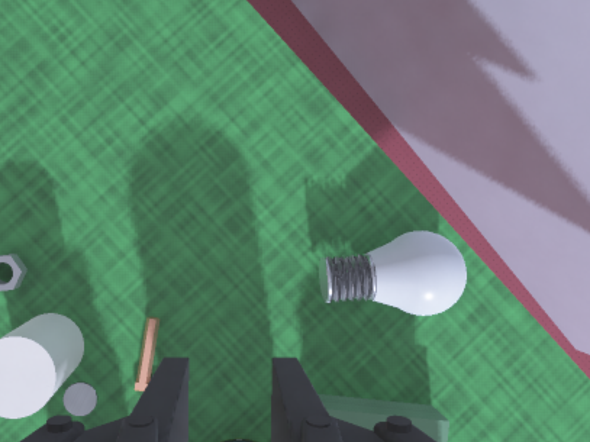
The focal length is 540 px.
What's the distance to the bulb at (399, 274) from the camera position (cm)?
It's 29.3 centimeters away.
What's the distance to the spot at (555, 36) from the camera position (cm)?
It's 62.8 centimeters away.
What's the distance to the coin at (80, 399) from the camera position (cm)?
It's 30.6 centimeters away.
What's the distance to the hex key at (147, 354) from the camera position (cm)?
It's 30.6 centimeters away.
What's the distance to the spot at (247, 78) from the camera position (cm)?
It's 31.8 centimeters away.
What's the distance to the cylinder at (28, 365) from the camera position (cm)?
It's 24.8 centimeters away.
